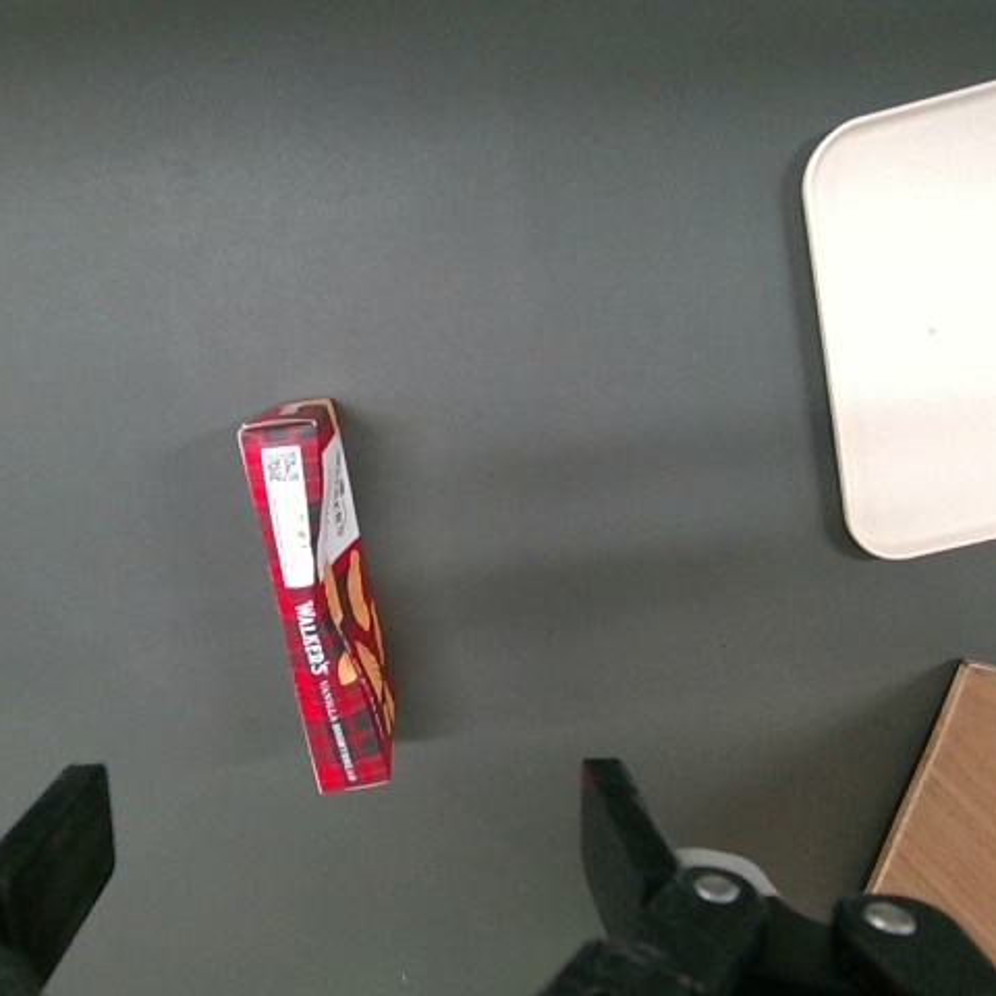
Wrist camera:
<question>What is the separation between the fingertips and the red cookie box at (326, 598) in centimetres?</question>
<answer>28.1 cm</answer>
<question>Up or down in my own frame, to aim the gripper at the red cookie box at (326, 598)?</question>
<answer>down</answer>
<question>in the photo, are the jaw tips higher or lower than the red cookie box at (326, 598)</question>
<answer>lower</answer>
